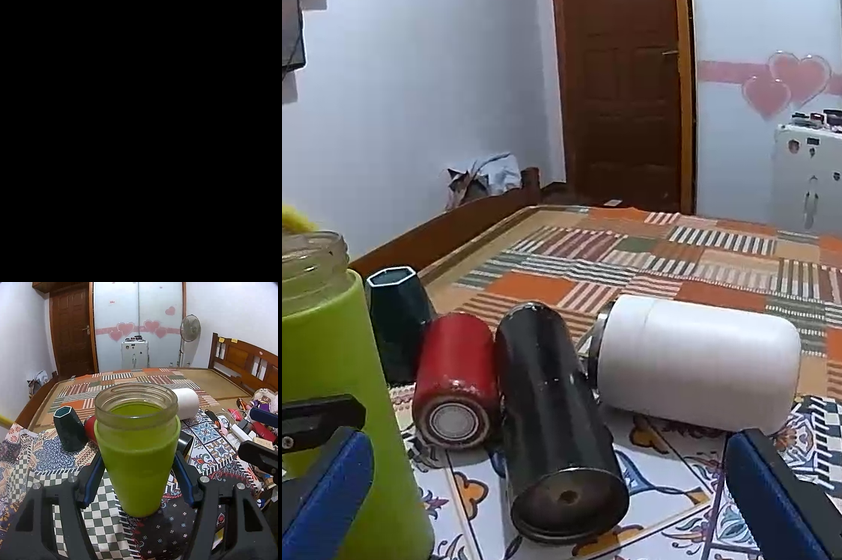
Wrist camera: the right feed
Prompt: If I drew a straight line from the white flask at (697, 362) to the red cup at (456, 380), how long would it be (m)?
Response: 0.155 m or so.

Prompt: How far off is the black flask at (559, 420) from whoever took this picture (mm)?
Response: Roughly 248 mm.

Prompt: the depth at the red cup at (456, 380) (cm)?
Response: The camera is 29.7 cm from the red cup at (456, 380).

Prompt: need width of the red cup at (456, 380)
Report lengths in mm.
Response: That'd be about 56 mm.

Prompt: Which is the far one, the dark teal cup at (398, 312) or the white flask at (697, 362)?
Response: The dark teal cup, it's more distant.

